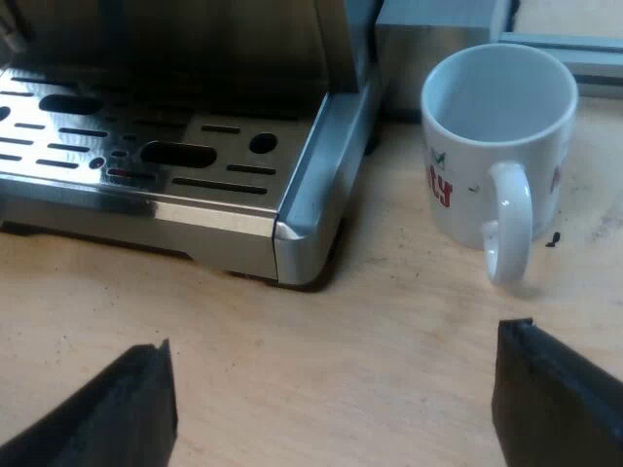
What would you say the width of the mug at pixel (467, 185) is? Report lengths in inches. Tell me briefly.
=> The width of the mug at pixel (467, 185) is 3.1 in.
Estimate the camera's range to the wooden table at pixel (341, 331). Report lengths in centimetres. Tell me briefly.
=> The distance from the camera to the wooden table at pixel (341, 331) is 36.5 cm.
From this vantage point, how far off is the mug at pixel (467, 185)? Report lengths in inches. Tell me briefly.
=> The z-distance from the camera to the mug at pixel (467, 185) is 13.1 in.
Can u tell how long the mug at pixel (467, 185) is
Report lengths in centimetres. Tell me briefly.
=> The overall length of the mug at pixel (467, 185) works out to 12.3 cm.
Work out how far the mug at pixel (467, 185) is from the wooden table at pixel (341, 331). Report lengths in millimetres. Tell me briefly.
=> The mug at pixel (467, 185) and the wooden table at pixel (341, 331) are 115 mm apart.
